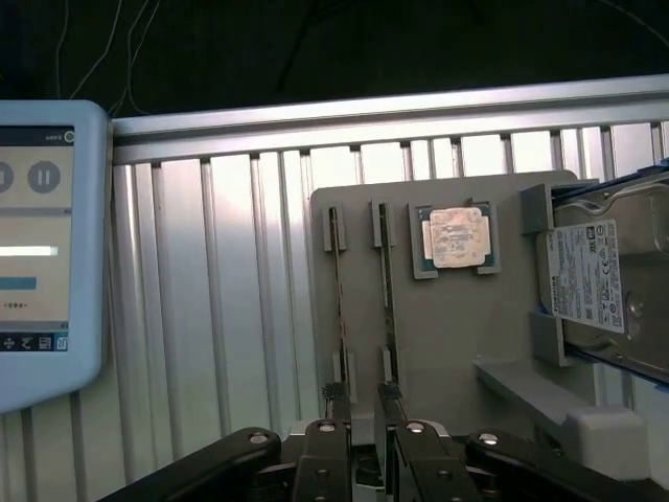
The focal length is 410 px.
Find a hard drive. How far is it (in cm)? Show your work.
Position in the image: (601, 277)
Endpoints: (602, 183), (602, 360)
Size in pixels = 360 - 183 = 177 px
True size ≈ 10.3 cm
Distance = focal length * true size / size in pixels = 410 * 10.3 / 177 = 23.9 cm
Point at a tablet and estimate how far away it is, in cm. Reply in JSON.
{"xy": [42, 241], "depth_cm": 29.6}
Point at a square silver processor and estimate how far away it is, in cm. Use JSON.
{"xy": [457, 236], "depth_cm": 30.2}
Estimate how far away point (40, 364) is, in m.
0.286
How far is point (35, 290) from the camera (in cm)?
29.3
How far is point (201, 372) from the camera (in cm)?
32.4
